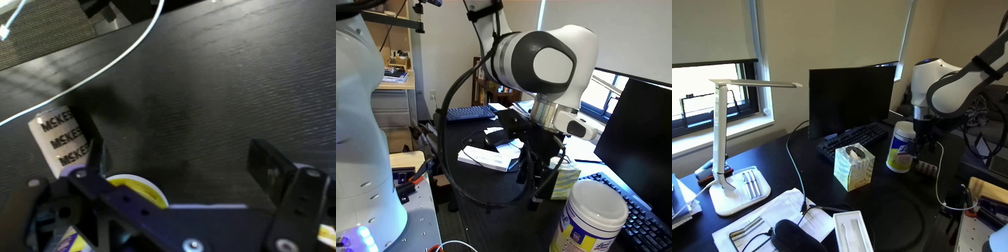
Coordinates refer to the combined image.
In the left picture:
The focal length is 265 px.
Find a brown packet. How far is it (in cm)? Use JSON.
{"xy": [58, 138], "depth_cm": 29.4}
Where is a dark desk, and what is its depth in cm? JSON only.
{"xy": [203, 82], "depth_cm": 30.5}
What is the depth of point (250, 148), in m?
0.16
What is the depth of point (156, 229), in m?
0.08
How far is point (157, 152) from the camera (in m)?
0.33
